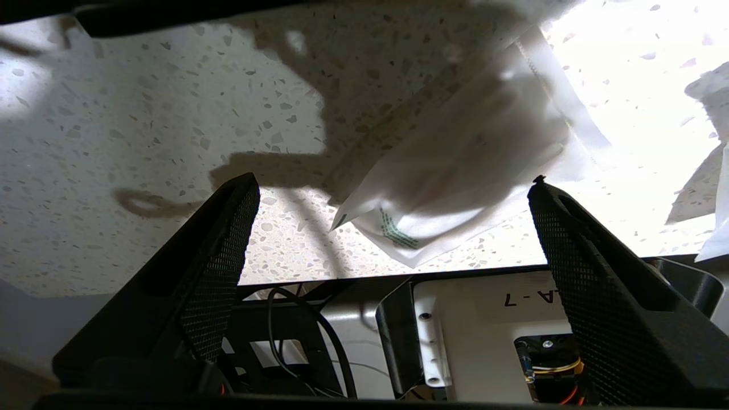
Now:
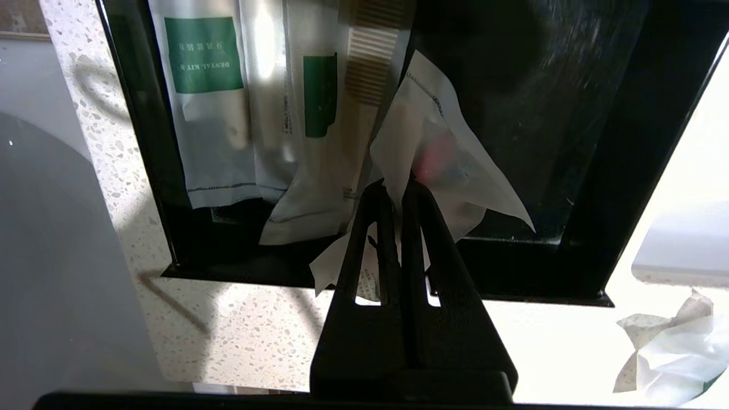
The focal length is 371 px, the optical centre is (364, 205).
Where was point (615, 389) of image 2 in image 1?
[671, 218]
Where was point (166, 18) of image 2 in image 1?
out of view
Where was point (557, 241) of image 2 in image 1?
out of view
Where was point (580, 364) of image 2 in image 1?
[607, 186]
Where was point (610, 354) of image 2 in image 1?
[667, 159]
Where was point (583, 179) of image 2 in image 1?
out of view
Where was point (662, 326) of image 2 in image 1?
out of view
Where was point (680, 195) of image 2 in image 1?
out of view
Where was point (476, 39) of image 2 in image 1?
out of view
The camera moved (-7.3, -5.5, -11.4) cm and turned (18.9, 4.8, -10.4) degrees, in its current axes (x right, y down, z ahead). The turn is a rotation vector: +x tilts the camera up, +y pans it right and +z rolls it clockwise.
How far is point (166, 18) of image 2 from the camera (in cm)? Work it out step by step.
In image 1: out of view, so can't triangulate
Depth by eye ~ 14.3 cm
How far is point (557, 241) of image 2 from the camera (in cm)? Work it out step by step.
In image 1: out of view, so can't triangulate
Depth by eye ~ 20.2 cm
